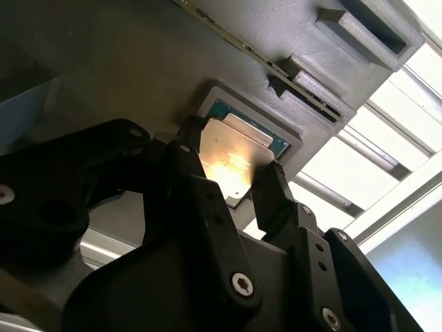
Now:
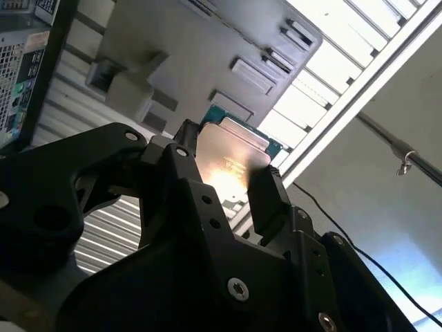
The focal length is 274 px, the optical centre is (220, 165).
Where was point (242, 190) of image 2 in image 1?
moved
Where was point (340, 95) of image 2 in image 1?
[428, 155]
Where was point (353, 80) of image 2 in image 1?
out of view
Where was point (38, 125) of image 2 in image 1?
out of view
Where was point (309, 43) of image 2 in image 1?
[397, 49]
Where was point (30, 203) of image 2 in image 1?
on the gripper
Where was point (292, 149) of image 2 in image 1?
hidden
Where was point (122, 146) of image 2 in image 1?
on the gripper
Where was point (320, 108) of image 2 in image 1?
[385, 179]
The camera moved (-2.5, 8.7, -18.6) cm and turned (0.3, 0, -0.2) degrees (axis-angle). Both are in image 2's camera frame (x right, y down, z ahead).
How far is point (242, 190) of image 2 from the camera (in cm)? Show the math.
Match in image 1: it moved, so can't triangulate
Depth by eye ~ 15.7 cm
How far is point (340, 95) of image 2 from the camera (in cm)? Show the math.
Match in image 1: (428, 155)
Lens distortion: small
Without the rotation = (428, 155) rotated by (-0.3, 0, 0.2) degrees = (428, 157)
Parallax in x = 428 - 340 = 88 px
Pixels from centre = 428 - 220 = 208 px
Depth = (focal length * move right - pixels from centre * move ahead) / parallax = (274 * (-2.5) - 208 * (-18.6)) / 88 = (-685 - (-3868.8)) / 88 = 3183.8 / 88 = 36.2 cm
